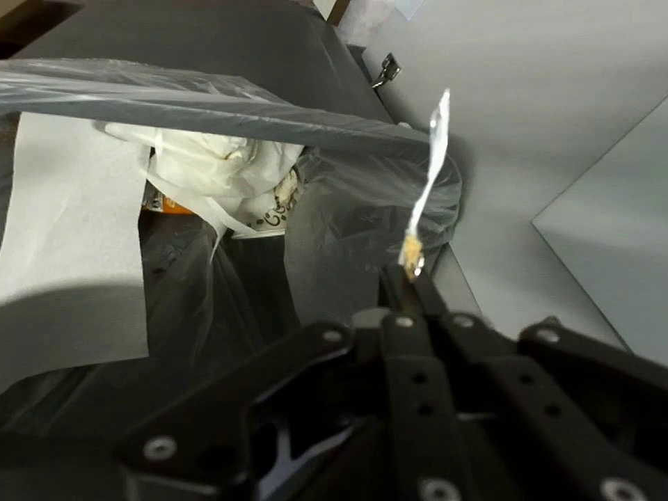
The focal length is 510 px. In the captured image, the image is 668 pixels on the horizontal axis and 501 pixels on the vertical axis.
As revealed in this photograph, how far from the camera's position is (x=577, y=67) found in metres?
0.346

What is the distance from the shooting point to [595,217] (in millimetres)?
291

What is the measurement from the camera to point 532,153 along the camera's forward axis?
1.166ft

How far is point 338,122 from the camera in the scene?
350mm

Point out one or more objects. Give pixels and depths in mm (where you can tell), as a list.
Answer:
- white paper sheet (69, 243): 497 mm
- small white tissue (435, 150)
- grey bin (90, 94): 309 mm

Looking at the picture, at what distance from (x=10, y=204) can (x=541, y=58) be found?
0.421m

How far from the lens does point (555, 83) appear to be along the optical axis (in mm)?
358

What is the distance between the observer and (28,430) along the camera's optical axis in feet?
1.616

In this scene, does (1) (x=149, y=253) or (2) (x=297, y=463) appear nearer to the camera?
(2) (x=297, y=463)

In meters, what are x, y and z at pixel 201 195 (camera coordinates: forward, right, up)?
(0.518, -0.136, 0.057)

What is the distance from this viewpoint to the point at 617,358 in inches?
4.50

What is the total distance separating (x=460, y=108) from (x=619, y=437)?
0.394 metres

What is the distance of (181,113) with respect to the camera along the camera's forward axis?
32.1cm

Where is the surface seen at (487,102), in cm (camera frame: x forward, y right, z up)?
(42.5, 12.5, 12.1)

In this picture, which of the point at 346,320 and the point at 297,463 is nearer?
the point at 297,463

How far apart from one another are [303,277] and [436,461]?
1.386 feet

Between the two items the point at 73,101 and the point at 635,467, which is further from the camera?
the point at 73,101

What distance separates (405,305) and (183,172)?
40.7 centimetres
